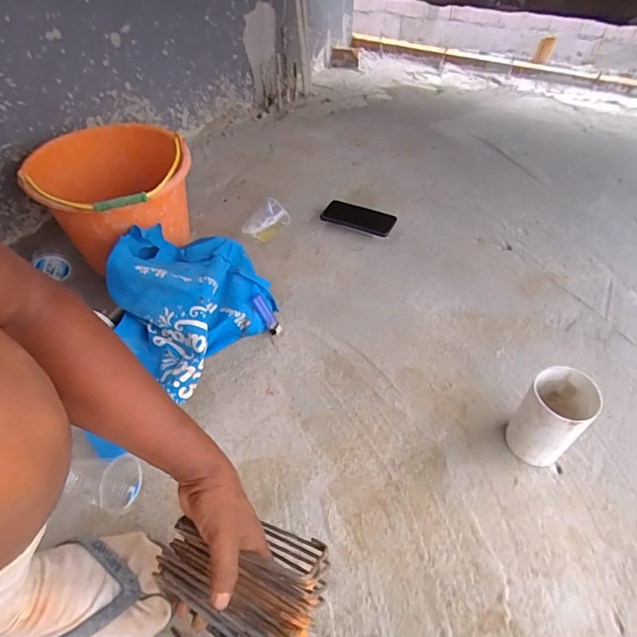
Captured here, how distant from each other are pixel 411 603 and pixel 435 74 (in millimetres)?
2034

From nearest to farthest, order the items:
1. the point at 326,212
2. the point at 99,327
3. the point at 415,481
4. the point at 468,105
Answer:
the point at 99,327, the point at 415,481, the point at 326,212, the point at 468,105

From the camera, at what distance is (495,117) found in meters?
1.510

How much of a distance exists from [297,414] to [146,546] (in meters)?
0.276

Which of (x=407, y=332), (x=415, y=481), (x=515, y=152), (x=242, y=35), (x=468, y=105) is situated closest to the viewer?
(x=415, y=481)

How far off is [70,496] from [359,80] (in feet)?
6.308

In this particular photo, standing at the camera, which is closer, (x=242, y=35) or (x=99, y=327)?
(x=99, y=327)

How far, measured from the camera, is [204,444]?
0.411 meters

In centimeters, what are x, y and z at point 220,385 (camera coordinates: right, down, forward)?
(-17.1, 11.7, 74.2)

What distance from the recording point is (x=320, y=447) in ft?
2.154

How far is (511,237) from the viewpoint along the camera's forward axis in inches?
39.77

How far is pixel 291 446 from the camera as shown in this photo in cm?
65.9

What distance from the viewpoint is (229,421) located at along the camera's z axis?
70.4 cm

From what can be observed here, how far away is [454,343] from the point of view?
31.44 inches

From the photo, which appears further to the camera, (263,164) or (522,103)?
(522,103)

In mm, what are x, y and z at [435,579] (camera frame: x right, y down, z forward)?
(148, 330, 538)

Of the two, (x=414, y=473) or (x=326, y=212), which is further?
(x=326, y=212)

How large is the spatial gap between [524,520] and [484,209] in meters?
0.775

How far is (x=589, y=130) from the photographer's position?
140.2 cm

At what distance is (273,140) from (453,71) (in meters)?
0.972

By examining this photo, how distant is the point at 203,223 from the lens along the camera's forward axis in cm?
109.3

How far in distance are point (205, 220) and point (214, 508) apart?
0.860 metres

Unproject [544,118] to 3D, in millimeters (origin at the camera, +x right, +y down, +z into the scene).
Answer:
(756, -669, 1424)
